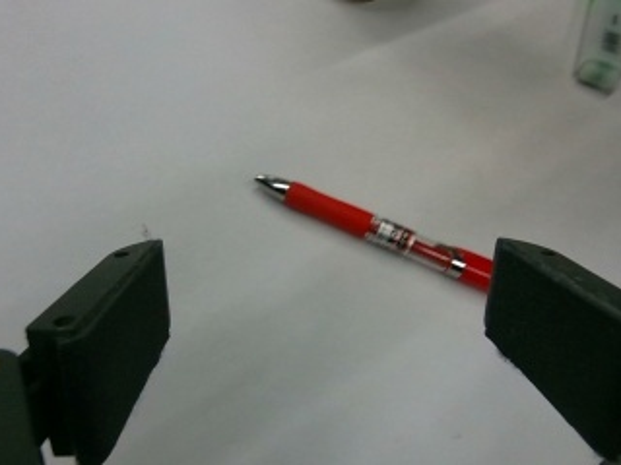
Of the spot at pixel x=162, y=55 and the spot at pixel x=266, y=196, the one with the larger depth is the spot at pixel x=162, y=55.
As the crow flies, the spot at pixel x=439, y=192 to the spot at pixel x=295, y=186 is 7.3 cm.
Measured from the camera, the spot at pixel x=414, y=312 is 17.5 cm away.
Straight-line distance, the spot at pixel x=266, y=196 to the spot at pixel x=391, y=338: 8.1 cm.
From the lens, the spot at pixel x=391, y=338 is about 16.9 cm away.
In camera coordinates, the spot at pixel x=439, y=192 has a depth of 20.9 cm.
The camera sees the spot at pixel x=295, y=186 at a depth of 18.6 cm.
Looking through the camera, the spot at pixel x=464, y=303 is about 18.2 cm away.
